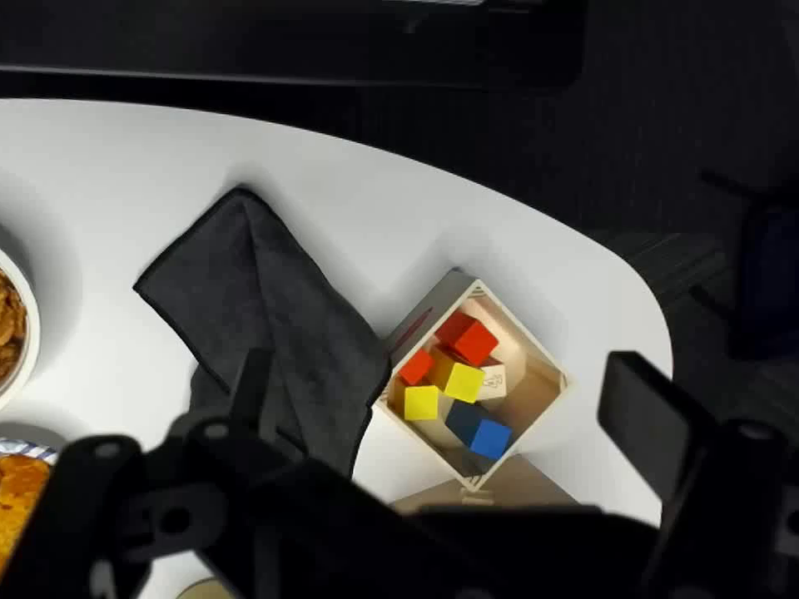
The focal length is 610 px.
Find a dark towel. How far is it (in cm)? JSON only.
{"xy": [235, 285], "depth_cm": 50.8}
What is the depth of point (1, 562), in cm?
48.8
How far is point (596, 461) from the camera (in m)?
0.607
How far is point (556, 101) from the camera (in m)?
1.299
